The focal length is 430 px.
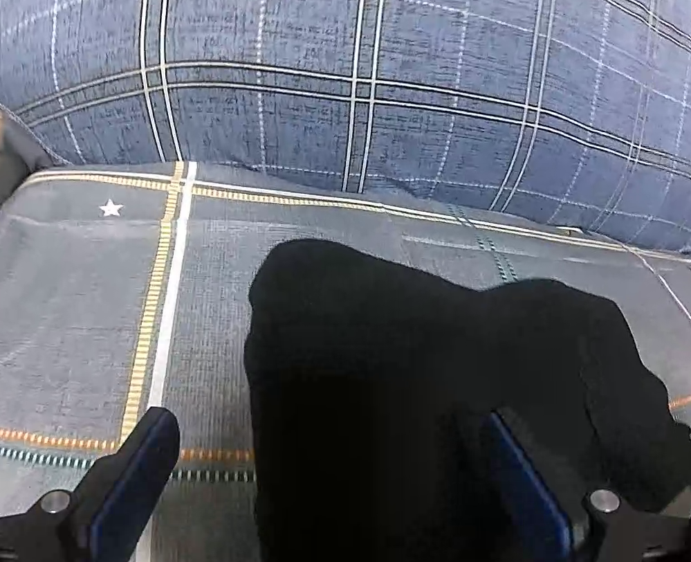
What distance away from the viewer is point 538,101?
0.337m

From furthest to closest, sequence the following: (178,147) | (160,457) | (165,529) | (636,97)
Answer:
(636,97) → (178,147) → (165,529) → (160,457)

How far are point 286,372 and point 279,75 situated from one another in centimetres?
24.1

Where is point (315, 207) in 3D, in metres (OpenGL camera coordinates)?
(-0.022, 0.056, -0.318)

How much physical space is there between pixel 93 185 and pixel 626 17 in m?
0.523

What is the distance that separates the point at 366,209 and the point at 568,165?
8.96 inches

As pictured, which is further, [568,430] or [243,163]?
[243,163]

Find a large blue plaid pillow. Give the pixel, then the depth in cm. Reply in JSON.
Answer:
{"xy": [335, 8], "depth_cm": 26.9}

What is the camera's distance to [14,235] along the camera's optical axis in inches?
8.89

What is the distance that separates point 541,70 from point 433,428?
34.1cm

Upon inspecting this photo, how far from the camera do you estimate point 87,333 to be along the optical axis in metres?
0.196

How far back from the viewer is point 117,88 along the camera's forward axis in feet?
0.863

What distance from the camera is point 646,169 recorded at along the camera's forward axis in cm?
39.7

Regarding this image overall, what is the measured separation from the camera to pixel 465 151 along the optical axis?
35.8cm

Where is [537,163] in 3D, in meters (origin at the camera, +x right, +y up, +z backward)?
(0.189, 0.116, -0.378)

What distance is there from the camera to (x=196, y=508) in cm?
15.2

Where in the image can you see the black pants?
(404, 451)

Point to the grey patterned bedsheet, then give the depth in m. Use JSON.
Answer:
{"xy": [59, 327], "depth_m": 0.194}

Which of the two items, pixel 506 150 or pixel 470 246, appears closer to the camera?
pixel 470 246

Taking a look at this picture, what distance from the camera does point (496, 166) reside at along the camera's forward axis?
1.234 ft
